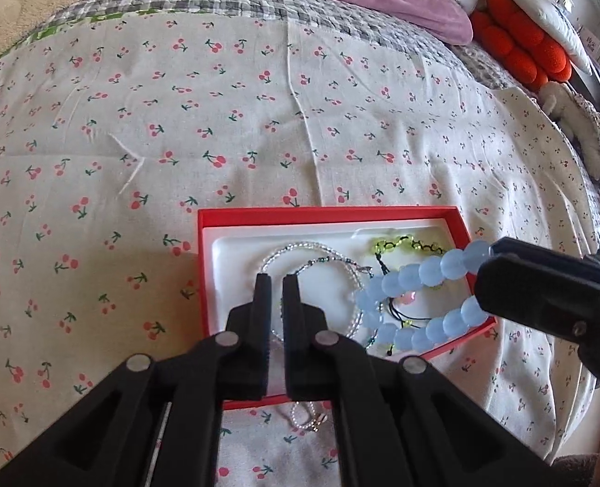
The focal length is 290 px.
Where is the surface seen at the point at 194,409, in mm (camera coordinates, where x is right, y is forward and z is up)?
(-23, 54, -38)

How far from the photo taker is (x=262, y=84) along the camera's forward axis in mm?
252

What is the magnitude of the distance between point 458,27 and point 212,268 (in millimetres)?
781

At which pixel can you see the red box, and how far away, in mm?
(335, 213), 154 mm

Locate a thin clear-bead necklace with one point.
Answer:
[303, 245]

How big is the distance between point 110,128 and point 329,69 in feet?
0.789

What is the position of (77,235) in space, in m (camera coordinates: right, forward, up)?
(-0.142, 0.143, 0.001)

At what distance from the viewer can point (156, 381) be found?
0.064 meters

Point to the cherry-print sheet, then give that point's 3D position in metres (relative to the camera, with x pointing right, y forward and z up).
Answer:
(104,152), at (-0.147, 0.170, 0.065)

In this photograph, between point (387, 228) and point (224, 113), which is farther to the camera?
point (224, 113)

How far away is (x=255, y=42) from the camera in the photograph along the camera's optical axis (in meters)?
0.245

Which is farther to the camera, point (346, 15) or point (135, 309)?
point (346, 15)

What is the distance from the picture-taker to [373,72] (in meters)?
0.301

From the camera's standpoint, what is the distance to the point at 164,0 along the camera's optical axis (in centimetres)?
21.7

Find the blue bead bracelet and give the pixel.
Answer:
(421,307)

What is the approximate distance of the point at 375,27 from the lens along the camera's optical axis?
13.04 inches

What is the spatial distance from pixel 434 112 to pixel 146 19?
0.377 meters

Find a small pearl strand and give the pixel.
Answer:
(303,420)

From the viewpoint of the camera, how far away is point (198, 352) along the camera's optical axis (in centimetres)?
7.3

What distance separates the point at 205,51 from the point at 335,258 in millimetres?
243

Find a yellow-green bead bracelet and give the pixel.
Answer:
[404,241]

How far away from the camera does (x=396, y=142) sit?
261 mm

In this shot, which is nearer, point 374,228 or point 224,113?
point 374,228
